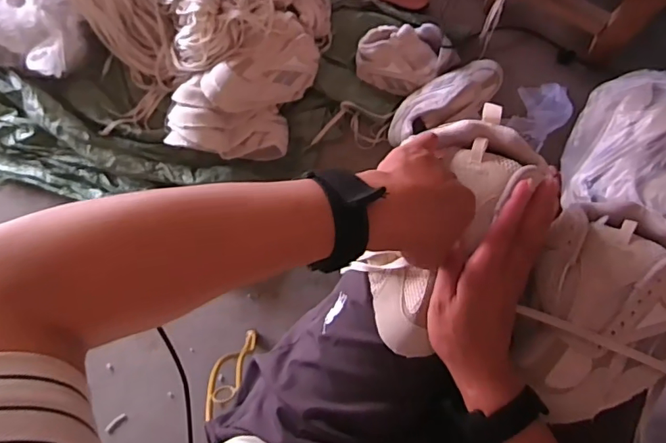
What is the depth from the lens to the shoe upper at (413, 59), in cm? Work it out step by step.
Edges: (355, 59), (459, 59)
Actual span across the line of sight ≈ 21.3 cm
Apparent span = 459 − 355 = 104 px
Focal length ≈ 500 px
Distance from the camera = focal length × actual span / apparent span = 500 × 21.3 / 104 = 102.4 cm
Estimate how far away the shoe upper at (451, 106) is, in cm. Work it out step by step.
Edges: (387, 130), (502, 79)
Actual span across the line of sight ≈ 25.3 cm
Apparent span = √((502 − 387)² + (130 − 79)²) = 126 px
Distance from the camera = focal length × actual span / apparent span = 500 × 25.3 / 126 = 100.4 cm
